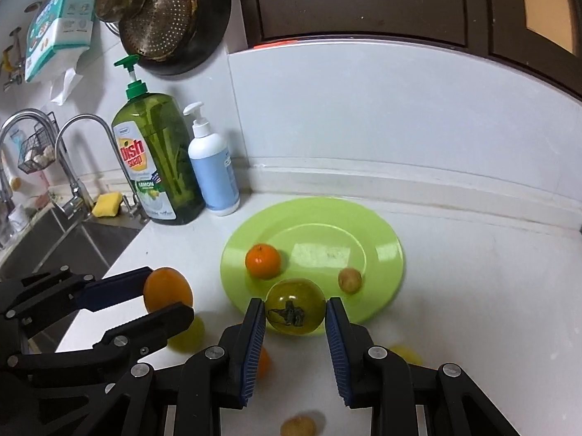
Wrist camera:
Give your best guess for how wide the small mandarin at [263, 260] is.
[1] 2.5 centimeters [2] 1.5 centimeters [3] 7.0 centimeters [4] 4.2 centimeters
[4]
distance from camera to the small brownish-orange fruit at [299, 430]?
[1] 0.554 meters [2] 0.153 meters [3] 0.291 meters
[2]
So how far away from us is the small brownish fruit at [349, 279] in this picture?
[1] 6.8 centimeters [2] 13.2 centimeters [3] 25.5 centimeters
[3]
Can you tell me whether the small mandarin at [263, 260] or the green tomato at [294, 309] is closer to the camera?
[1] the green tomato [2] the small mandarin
[1]
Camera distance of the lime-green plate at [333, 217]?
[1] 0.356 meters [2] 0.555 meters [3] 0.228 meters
[1]
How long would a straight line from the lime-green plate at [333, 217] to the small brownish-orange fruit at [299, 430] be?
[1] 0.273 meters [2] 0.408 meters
[1]
